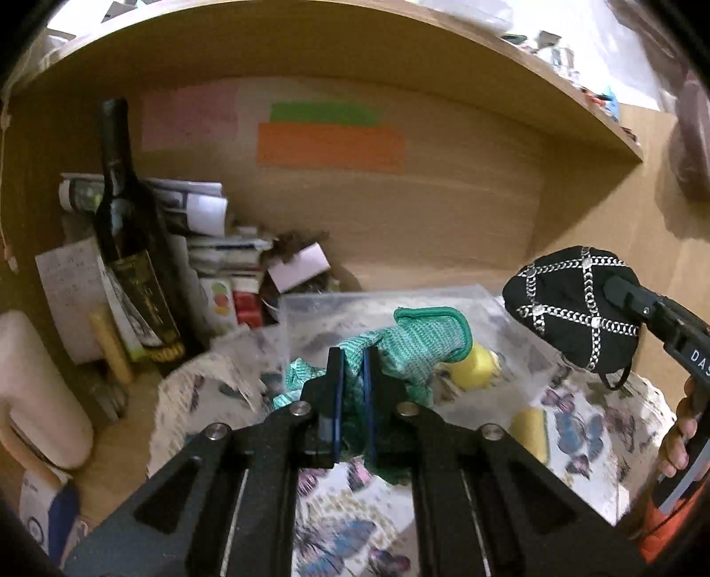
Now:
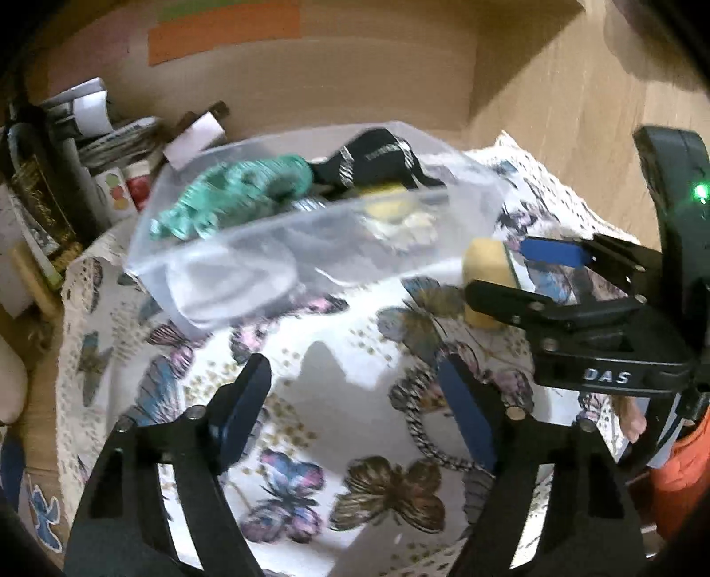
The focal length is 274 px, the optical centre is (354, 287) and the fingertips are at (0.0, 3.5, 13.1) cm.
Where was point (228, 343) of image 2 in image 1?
[345, 475]
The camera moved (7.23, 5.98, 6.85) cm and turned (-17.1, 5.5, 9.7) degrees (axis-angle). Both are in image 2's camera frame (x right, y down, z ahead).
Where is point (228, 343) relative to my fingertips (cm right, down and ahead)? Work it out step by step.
Match in image 1: (345, 475)
Lens distortion: too large to triangulate
Depth ≈ 15.4 cm
Right of the camera ≈ -7.8 cm
Down from the camera ≈ 3.5 cm
Offset = (right, down, depth) - fingertips = (-7.8, 3.5, 15.4) - (0.0, 3.5, 13.1) = (-7.8, 0.0, 2.3) cm
Would closing now pinch that exact spot? no
